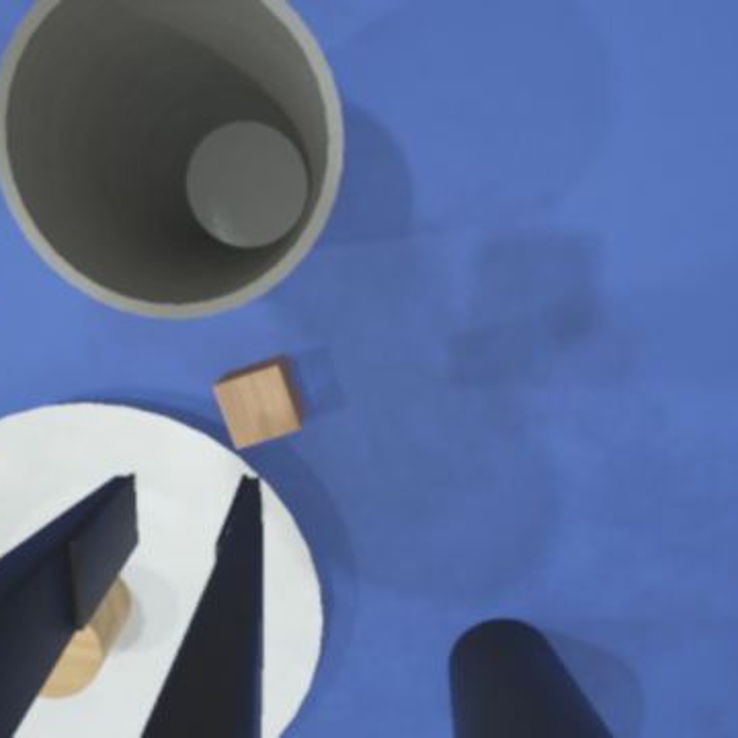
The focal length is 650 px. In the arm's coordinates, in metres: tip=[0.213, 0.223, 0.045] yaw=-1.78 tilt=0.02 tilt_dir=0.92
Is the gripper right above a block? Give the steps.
Block: at (259, 400)
Spot straight below the gripper: (250, 404)
Error right in the image ≈ 0.003 m
Error up in the image ≈ 0.002 m
Image right, in the arm's axes = (cos(yaw), sin(yaw)) = (cos(-1.78), sin(-1.78)) = (-0.208, -0.978)
Image up, in the arm's axes = (-sin(yaw), cos(yaw)) = (0.978, -0.208)
Move = error right * image right + error up * image up = 0.003 * (-0.208, -0.978) + 0.002 * (0.978, -0.208) = (0.001, -0.003) m
Goal = tip + move = (0.213, 0.223) + (0.001, -0.003) = (0.214, 0.220) m
Length of the move = sqrt(0.001^2 + (-0.003)^2) = 0.003 m
Lined up (within 0.02 m)? 0.003 < 0.02, so yes
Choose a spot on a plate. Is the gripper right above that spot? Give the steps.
Plate: at (160, 577)
Spot straight below the gripper: (250, 404)
Error right in the image ≈ -0.042 m
Error up in the image ≈ -0.081 m
Image right, in the arm's axes = (cos(yaw), sin(yaw)) = (cos(-1.78), sin(-1.78)) = (-0.208, -0.978)
Image up, in the arm's axes = (-sin(yaw), cos(yaw)) = (0.978, -0.208)
Move = error right * image right + error up * image up = -0.042 * (-0.208, -0.978) + (-0.081) * (0.978, -0.208) = (-0.070, 0.058) m
Goal = tip + move = (0.213, 0.223) + (-0.070, 0.058) = (0.143, 0.281) m
Length of the move = sqrt((-0.070)^2 + 0.058^2) = 0.091 m
Lined up (within 0.02 m)? 0.091 >= 0.02, so no
